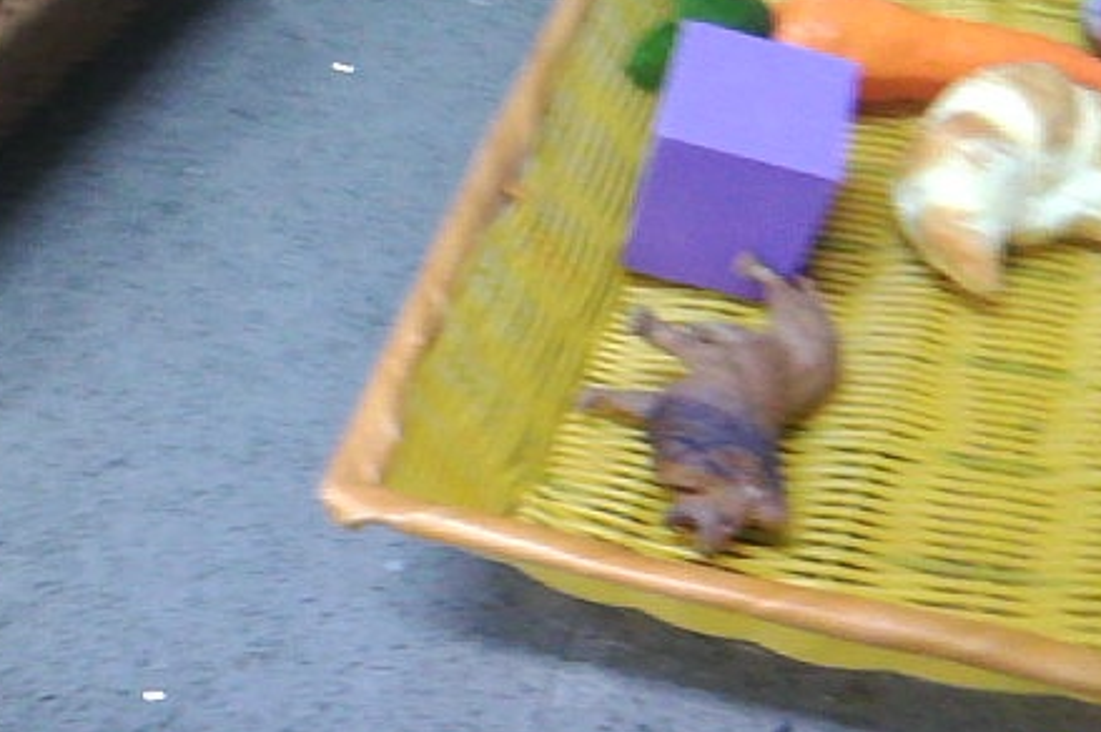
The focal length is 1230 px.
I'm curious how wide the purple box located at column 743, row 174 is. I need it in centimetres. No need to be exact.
6 cm

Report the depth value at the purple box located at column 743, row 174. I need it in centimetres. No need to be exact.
39 cm

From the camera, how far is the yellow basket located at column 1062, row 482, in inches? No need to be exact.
15 in

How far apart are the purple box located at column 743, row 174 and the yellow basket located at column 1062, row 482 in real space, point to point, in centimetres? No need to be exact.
14 cm

